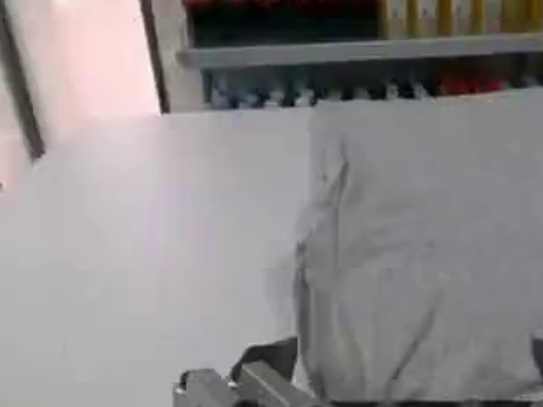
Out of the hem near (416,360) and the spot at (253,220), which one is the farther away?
the spot at (253,220)
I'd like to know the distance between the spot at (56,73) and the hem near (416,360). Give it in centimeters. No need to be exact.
201 cm
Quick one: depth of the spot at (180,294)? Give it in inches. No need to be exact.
12 in
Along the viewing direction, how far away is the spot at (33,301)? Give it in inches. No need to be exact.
12 in
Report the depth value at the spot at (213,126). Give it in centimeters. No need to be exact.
56 cm
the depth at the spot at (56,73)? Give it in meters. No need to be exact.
2.04 m
